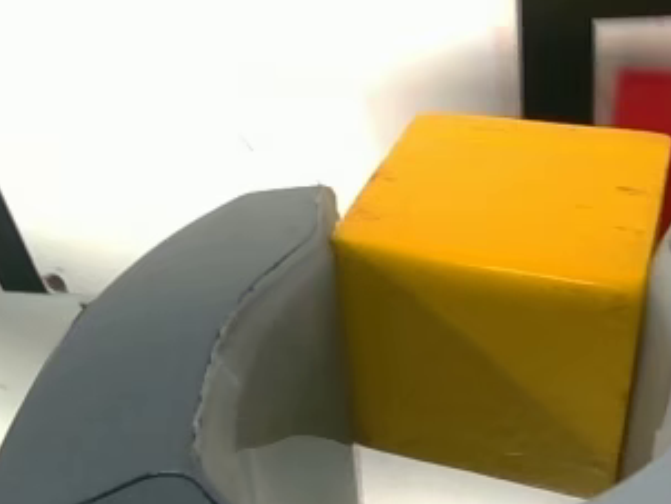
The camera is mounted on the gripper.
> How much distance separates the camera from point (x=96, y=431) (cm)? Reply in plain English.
Approximately 8.0 cm.
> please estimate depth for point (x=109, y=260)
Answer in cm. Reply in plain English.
Approximately 29.3 cm.
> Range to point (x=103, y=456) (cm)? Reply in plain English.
Somewhere near 7.7 cm.
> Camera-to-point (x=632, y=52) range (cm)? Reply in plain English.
Its depth is about 20.5 cm.
